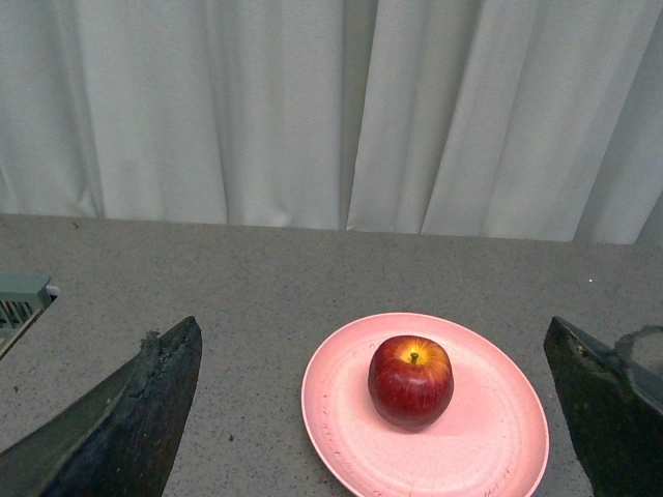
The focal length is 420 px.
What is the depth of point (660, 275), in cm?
64.7
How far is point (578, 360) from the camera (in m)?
0.086
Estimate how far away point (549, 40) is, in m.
0.543
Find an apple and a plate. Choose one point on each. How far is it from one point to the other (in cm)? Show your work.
Apple: at (410, 380), depth ≈ 34.8 cm
Plate: at (496, 436), depth ≈ 38.1 cm
Gap in the image plane ≈ 10.7 cm
Depth gap = 38.1 − 34.8 = 3.3 cm
Straight-line distance = √(gap in the image plane² + depth gap²) = √(10.7² + 3.3²) = 11.2 cm
